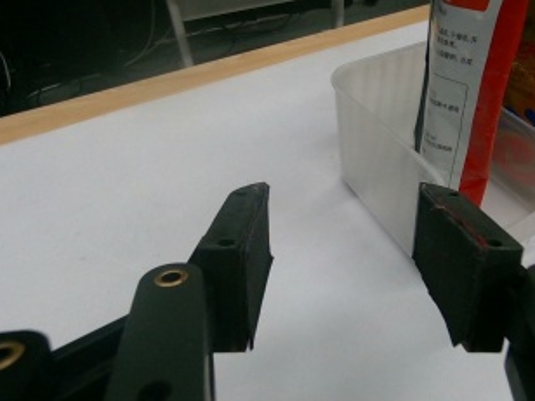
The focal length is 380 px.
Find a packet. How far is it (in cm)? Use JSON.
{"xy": [476, 16], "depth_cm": 13.9}
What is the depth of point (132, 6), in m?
1.696
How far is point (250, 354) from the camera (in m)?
0.220
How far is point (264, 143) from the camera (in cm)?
34.9
